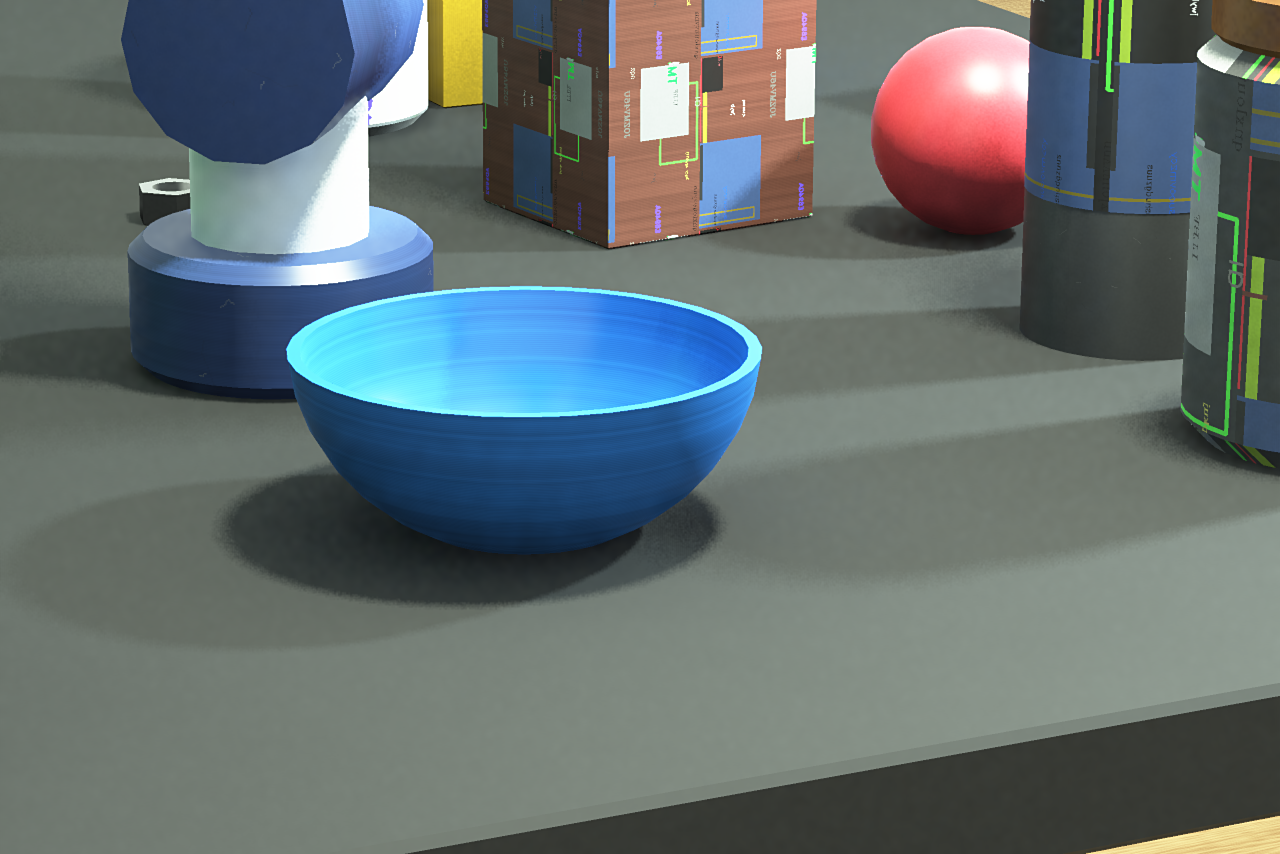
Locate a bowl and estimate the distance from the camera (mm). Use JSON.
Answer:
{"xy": [524, 369], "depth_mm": 948}

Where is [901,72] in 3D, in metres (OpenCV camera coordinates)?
(0.077, -0.104, 1.153)

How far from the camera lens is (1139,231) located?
3.386 ft

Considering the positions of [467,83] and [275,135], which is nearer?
[275,135]

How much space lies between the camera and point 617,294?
94.4 centimetres

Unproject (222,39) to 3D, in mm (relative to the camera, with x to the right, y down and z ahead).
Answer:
(-104, -97, 981)

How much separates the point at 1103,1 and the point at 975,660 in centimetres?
25.5

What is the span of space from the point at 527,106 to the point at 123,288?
14.3cm

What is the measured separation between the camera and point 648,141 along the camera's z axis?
114.8 cm

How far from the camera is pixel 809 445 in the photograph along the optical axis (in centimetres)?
96.9

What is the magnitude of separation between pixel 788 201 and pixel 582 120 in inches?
2.86

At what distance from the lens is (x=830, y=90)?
136.4cm

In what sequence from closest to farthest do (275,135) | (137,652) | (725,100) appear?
(137,652) < (275,135) < (725,100)

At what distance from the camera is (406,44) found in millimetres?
1029

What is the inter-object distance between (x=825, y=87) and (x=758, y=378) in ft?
1.186

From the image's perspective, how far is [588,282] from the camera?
1116 millimetres

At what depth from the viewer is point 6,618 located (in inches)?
33.30
